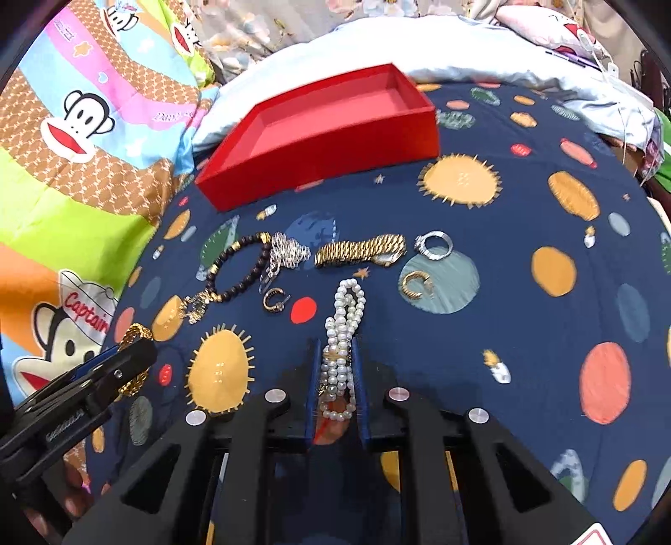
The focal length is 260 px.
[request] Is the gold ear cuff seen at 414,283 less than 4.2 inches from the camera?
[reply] No
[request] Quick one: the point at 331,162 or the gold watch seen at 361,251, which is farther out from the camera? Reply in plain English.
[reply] Between the gold watch seen at 361,251 and the point at 331,162, the more distant from the lens is the point at 331,162.
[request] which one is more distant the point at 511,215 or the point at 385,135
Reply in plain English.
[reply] From the camera's viewpoint, the farther of the point at 511,215 and the point at 385,135 is the point at 385,135.
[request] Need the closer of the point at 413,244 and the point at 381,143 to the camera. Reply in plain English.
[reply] In the comparison between the point at 413,244 and the point at 381,143, the closer to the camera is the point at 413,244.
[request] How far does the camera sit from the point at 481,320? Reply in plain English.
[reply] The distance between the camera and the point at 481,320 comes out to 5.0 inches.
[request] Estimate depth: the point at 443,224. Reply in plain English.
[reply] The estimated depth of the point at 443,224 from the camera is 6.6 inches.
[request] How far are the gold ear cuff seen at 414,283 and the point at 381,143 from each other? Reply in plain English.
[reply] Measured in 3D, the distance from the gold ear cuff seen at 414,283 to the point at 381,143 is 5.0 inches.
